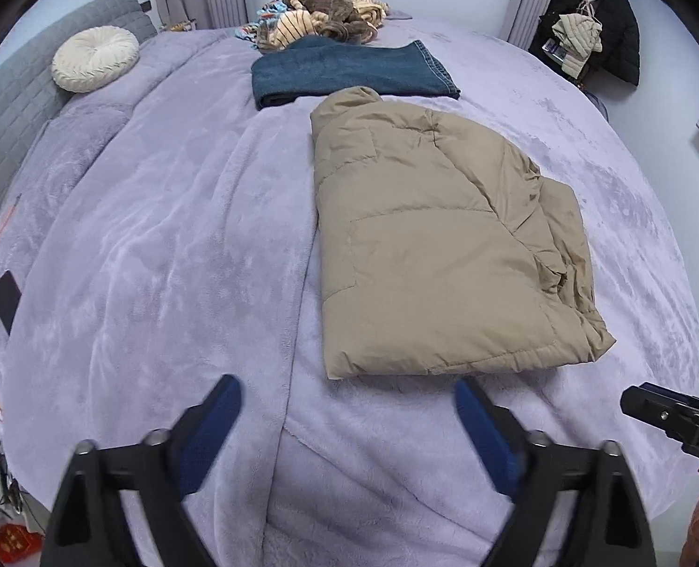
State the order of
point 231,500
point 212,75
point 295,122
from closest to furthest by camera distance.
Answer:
point 231,500 < point 295,122 < point 212,75

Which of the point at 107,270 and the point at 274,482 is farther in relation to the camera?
the point at 107,270

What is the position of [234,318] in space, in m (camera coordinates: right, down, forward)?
(-0.115, 0.035, 0.273)

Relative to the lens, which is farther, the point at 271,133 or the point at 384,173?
the point at 271,133

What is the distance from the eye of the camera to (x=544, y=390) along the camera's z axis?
0.253 m

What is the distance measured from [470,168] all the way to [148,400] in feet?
1.282

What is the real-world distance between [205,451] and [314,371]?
0.195 m

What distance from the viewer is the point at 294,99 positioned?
1.538 feet

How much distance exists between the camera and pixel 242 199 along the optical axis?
0.336 metres

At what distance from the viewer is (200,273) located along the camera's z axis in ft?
0.931

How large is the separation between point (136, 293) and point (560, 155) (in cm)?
75.0

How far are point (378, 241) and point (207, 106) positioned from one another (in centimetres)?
48.7

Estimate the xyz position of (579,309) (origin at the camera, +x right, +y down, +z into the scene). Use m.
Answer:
(0.227, 0.022, 0.219)

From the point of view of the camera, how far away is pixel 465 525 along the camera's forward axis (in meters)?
0.184

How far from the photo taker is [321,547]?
175mm

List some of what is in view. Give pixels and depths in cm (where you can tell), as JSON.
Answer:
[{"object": "tan puffer jacket", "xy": [438, 240], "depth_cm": 21.3}, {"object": "round cream cushion", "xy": [95, 58]}, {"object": "lavender fleece blanket", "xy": [167, 259], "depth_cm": 29.4}, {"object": "dark phone", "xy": [5, 294]}]

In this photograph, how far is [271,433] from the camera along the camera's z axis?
230 mm

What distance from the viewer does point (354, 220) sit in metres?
0.237
